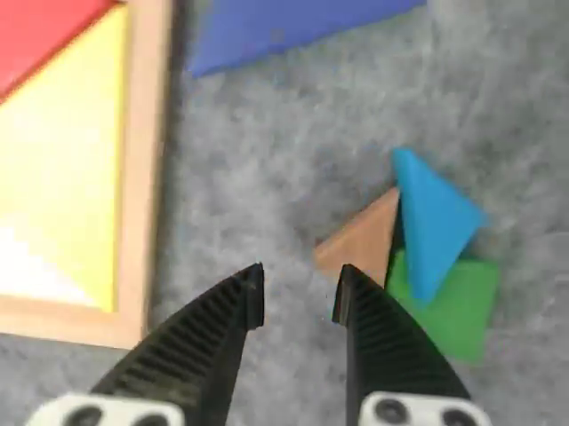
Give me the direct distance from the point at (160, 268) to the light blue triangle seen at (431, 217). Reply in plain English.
The real-world distance between the point at (160, 268) and the light blue triangle seen at (431, 217) is approximately 91 millimetres.
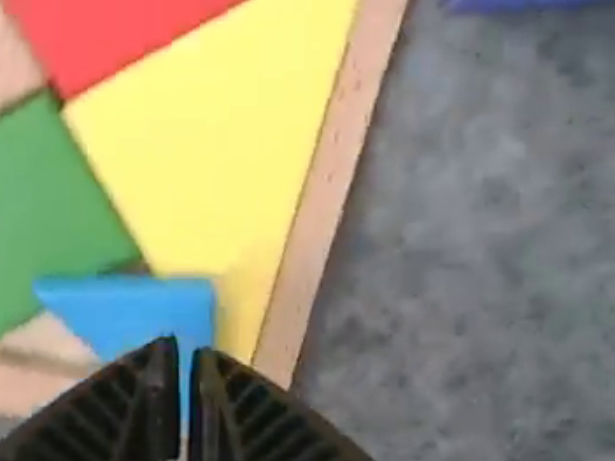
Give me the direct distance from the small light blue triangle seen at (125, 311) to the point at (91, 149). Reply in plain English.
The real-world distance between the small light blue triangle seen at (125, 311) and the point at (91, 149) is approximately 31 millimetres.
